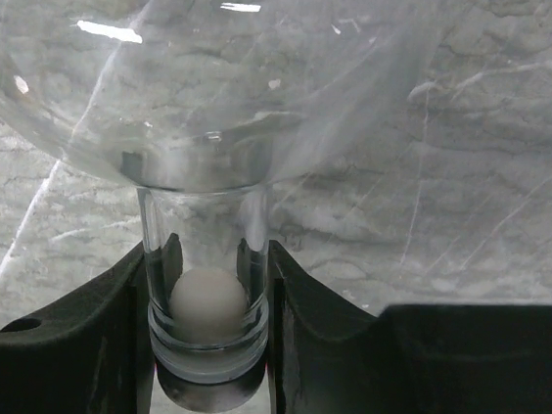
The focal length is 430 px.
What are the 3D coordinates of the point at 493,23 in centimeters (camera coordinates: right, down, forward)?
(6.4, -5.5, 13.1)

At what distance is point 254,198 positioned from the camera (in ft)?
0.48

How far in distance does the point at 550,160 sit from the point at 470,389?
146mm

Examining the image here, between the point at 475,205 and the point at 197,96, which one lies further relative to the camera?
the point at 475,205

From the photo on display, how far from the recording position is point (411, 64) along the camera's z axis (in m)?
0.14

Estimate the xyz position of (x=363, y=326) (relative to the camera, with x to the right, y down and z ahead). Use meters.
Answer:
(0.014, 0.020, 0.073)

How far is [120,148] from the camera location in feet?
0.47

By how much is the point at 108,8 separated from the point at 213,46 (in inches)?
1.35

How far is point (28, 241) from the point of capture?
0.16 m

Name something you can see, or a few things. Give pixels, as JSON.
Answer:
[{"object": "clear wine bottle", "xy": [201, 80]}]

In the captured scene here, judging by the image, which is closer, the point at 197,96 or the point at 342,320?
the point at 342,320

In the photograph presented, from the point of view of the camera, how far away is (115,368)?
0.08m

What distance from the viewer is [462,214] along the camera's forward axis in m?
0.16

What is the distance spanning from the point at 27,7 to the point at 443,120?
0.452 ft

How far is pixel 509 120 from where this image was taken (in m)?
0.15

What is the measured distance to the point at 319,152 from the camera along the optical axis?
0.15 m

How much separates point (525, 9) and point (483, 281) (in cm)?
9.9

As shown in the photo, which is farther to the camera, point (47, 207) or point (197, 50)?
point (47, 207)
